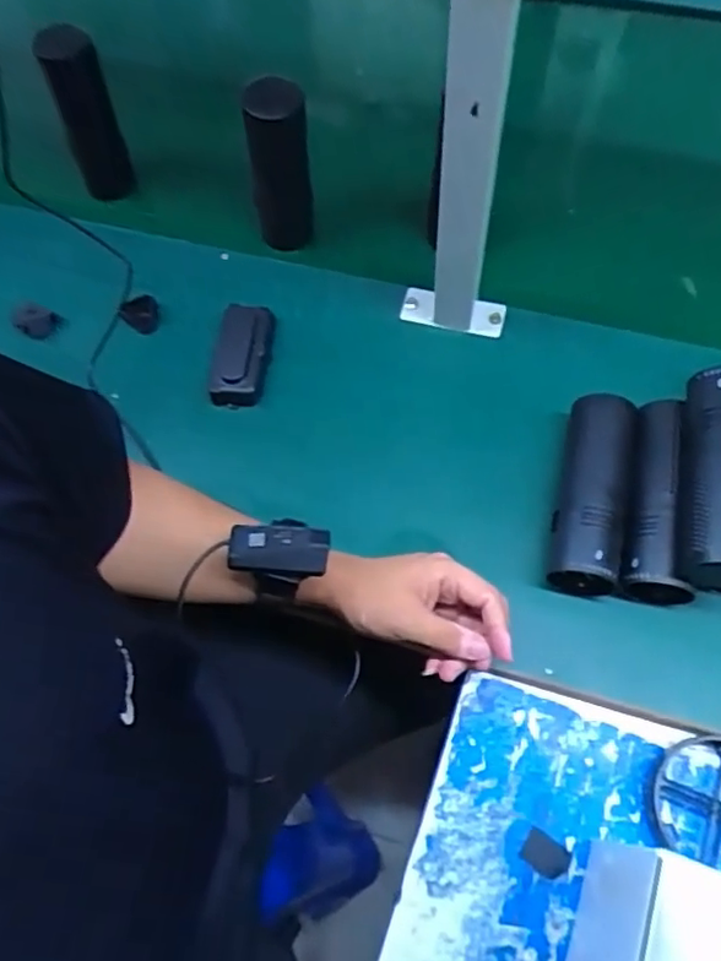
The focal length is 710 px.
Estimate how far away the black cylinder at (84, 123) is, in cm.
71.7
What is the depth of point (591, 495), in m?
0.557
